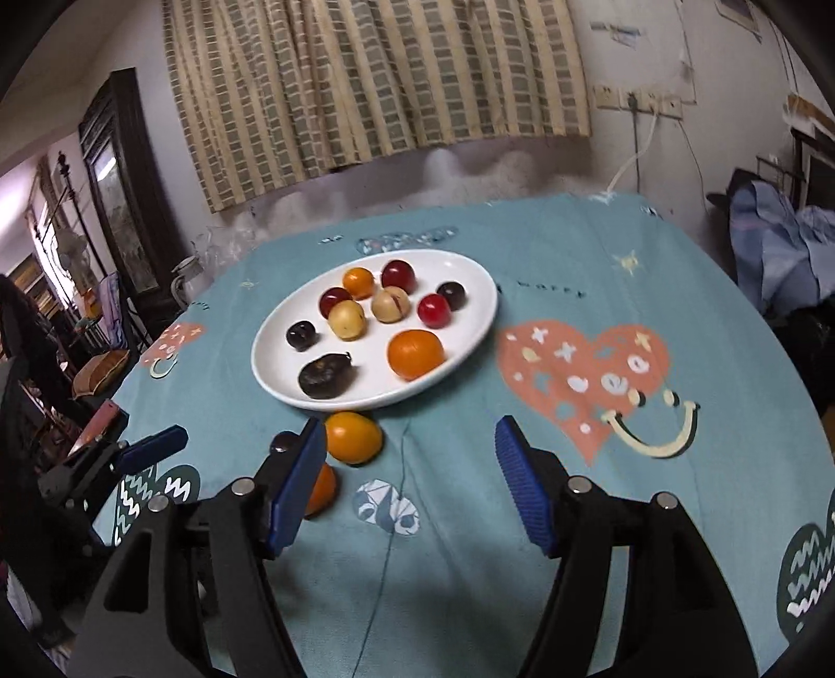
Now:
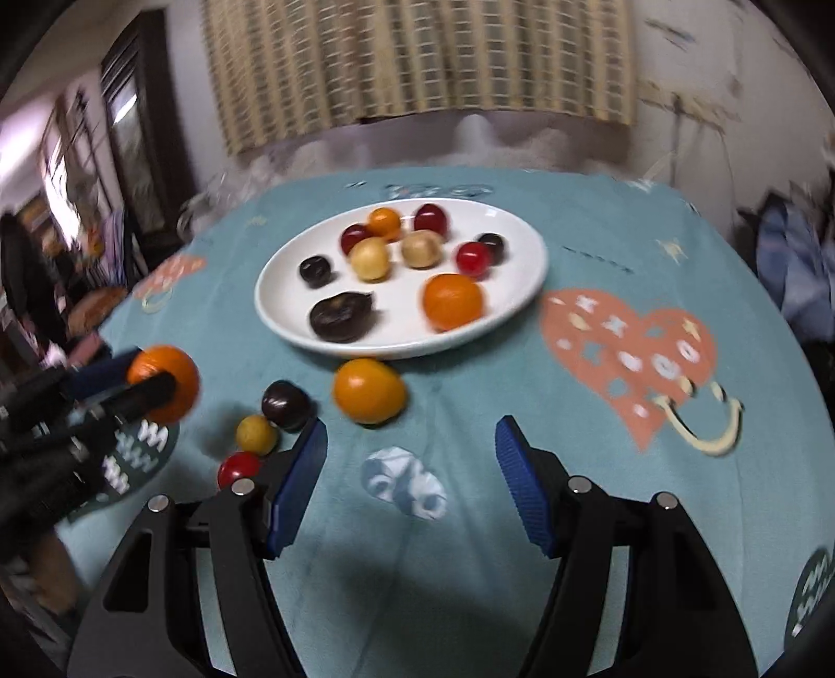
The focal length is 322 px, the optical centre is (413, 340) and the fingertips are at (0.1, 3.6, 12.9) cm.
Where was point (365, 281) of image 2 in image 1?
[344, 340]
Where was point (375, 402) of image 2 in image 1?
[357, 446]
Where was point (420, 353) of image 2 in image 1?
[392, 402]
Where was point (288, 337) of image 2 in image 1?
[283, 398]
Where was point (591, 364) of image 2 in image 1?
[542, 392]
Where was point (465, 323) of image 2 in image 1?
[429, 370]
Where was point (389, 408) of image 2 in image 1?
[368, 450]
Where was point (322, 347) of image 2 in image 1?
[311, 404]
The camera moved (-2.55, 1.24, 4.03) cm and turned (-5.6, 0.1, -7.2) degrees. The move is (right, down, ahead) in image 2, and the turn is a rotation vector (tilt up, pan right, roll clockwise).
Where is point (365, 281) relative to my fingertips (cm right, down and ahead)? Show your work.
Same point in image 1: (344, 340)
Lens distortion: small
Corrected for the turn = (344, 340) rotated by (5.6, -0.1, 7.2) degrees = (346, 300)
Disparity in x = 346 - 365 = -19 px
Pixels from centre = 346 - 413 = -67 px
Depth = (focal length * move right - pixels from centre * move ahead) / disparity = (322 * (-2.55) - (-67) * 4.03) / (-19) = (-821.1 - (-270.01)) / (-19) = -551.09 / (-19) = 29.0 cm
Right of the camera ~ -4.4 cm
Down from the camera ~ -5.5 cm
From the fingertips = (right, down, depth) - fingertips = (-4.4, -5.5, 29.0) - (0.1, 3.6, 12.9) = (-4.5, -9.1, 16.1) cm
Is that point where the fingertips would close? no
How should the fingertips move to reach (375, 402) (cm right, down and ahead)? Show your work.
Same point in image 1: (357, 446)
Lens distortion: too large to triangulate
Depth by eye ~ 17.2 cm
Right of the camera = (x - centre x) * depth / focal length = (375 - 413) * 17.2 / 322 = -2.0 cm
Down from the camera = (y - centre y) * depth / focal length = (402 - 340) * 17.2 / 322 = 3.3 cm
From the fingertips = (right, down, depth) - fingertips = (-2.0, 3.3, 17.2) - (0.1, 3.6, 12.9) = (-2.1, -0.3, 4.3) cm
Is that point where the fingertips would close? no
